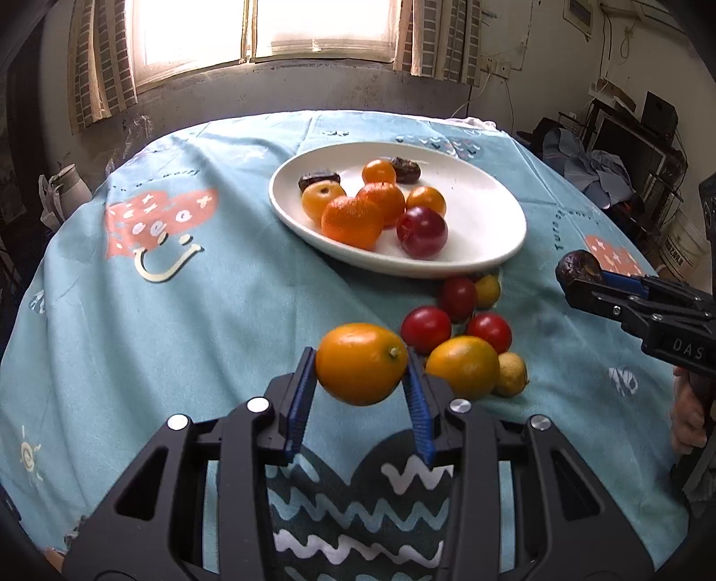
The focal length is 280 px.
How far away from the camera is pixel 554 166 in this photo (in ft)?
2.733

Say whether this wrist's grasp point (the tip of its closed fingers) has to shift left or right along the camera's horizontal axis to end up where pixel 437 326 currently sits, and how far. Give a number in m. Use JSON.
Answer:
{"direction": "right", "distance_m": 0.047}

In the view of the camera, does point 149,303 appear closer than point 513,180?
Yes

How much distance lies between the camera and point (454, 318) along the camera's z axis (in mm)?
180

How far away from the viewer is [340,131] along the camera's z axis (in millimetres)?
463

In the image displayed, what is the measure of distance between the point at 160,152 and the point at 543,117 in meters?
1.452

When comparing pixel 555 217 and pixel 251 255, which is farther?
pixel 555 217

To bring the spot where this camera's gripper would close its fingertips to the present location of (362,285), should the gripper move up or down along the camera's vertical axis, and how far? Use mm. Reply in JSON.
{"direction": "up", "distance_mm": 33}

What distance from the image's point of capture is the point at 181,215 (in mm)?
234

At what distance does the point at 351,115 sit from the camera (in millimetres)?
516

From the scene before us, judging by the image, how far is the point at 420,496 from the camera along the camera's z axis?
0.108 m

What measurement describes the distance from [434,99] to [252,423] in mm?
1246

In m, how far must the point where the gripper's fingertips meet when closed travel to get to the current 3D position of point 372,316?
0.047

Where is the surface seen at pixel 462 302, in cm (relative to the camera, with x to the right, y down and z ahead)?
(6.9, 1.3, 17.5)

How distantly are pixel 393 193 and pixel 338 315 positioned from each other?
118mm

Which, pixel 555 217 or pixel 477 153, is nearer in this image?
pixel 555 217

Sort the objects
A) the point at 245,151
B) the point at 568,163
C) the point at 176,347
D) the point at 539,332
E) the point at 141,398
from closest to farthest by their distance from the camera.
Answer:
the point at 141,398 < the point at 176,347 < the point at 539,332 < the point at 245,151 < the point at 568,163

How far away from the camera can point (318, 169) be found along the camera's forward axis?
301mm

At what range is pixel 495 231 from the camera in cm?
24.9

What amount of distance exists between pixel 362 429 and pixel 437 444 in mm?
80

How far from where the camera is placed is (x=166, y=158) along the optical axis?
0.359 meters

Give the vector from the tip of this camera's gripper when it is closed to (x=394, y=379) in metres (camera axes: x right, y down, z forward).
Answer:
(0.014, 0.002, -0.031)

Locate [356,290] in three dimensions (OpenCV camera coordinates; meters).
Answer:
(-0.001, 0.005, 0.198)

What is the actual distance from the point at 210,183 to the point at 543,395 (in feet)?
1.221

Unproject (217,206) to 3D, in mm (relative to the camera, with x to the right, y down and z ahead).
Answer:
(-144, -79, 247)

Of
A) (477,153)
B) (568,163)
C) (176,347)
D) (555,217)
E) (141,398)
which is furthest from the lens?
(568,163)

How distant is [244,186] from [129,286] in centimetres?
15.5
